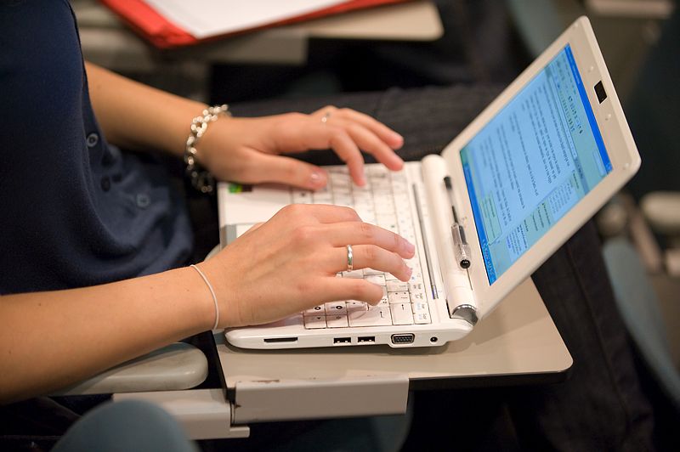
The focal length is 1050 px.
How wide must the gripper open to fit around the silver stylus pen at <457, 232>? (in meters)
roughly 0.01 meters
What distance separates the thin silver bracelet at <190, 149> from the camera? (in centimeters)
roughly 90 centimeters
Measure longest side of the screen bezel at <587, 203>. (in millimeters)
roughly 215 millimeters
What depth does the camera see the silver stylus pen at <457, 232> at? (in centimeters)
roughly 80 centimeters
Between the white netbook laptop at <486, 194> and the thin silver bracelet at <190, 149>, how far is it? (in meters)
roughly 0.26 meters
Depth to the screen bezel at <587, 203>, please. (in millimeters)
roughly 709 millimeters
